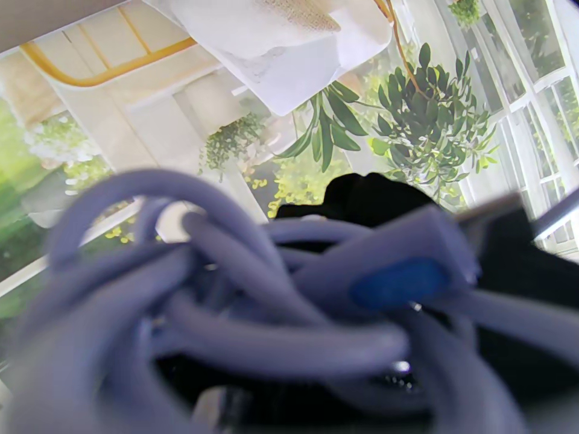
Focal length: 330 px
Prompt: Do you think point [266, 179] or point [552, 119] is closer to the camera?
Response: Point [266, 179].

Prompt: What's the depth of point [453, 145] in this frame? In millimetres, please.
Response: About 661 mm.

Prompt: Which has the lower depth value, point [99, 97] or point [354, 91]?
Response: Point [99, 97].

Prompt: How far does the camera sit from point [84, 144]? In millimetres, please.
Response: About 364 mm.

